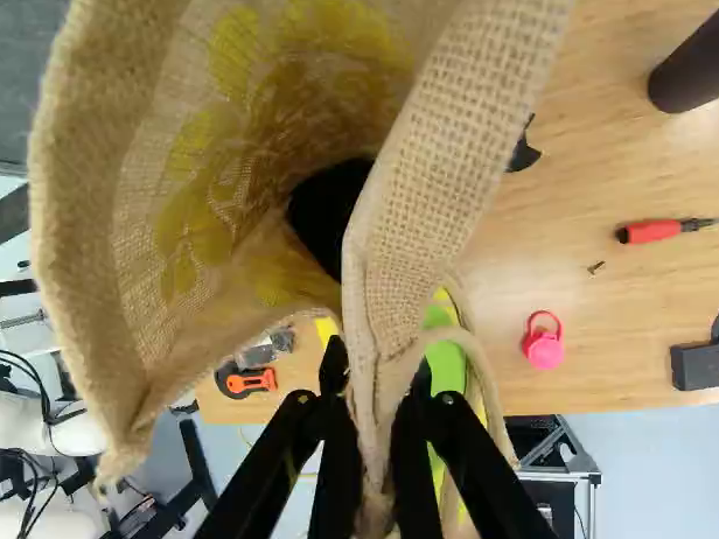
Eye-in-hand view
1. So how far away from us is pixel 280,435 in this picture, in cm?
That's 11 cm.
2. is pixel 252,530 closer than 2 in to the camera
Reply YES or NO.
NO
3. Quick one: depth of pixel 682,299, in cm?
Around 35 cm.
